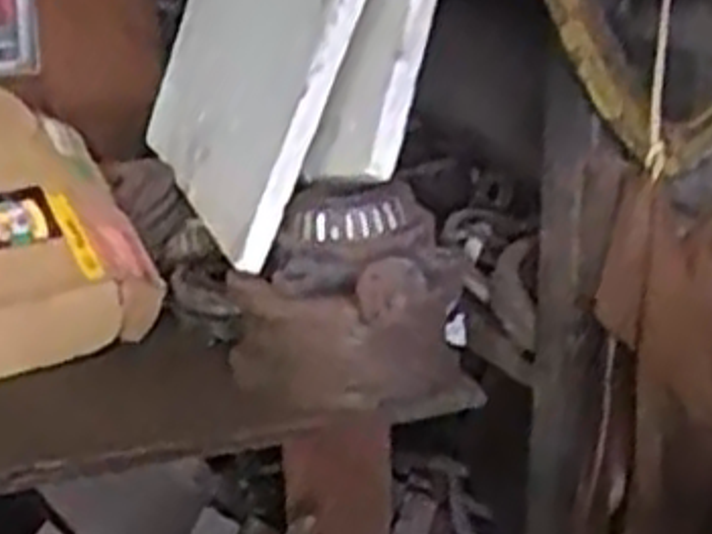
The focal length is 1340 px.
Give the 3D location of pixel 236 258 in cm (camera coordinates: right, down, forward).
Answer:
(-11.5, -0.8, 129.6)

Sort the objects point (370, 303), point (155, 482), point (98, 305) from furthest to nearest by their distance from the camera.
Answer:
point (155, 482) → point (98, 305) → point (370, 303)

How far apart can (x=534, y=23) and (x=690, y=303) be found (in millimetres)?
359

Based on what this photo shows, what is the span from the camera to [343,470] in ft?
4.22

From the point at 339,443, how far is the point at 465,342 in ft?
0.54

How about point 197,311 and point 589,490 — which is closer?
point 589,490

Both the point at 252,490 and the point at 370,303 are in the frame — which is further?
the point at 252,490

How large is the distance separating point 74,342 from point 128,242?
0.473 ft

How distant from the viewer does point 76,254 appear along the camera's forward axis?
1409 mm

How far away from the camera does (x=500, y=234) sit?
140.8 cm

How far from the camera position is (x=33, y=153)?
147.2 cm

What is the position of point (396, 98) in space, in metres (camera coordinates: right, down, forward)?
(0.034, -0.141, 1.132)

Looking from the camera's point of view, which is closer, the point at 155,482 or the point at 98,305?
the point at 98,305

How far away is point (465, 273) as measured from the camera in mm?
1330

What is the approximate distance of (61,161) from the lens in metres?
1.49

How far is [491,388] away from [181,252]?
0.38m

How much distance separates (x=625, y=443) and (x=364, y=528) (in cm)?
28.3

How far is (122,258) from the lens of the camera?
142.6 centimetres

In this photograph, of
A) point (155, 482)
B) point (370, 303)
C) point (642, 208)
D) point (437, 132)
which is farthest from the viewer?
point (437, 132)

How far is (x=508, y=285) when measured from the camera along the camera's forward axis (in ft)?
4.33

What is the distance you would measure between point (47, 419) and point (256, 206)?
28.6 cm

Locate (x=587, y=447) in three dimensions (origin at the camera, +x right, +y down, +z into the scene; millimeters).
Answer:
(211, 165, 1210)

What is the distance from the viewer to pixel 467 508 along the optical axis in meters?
1.66
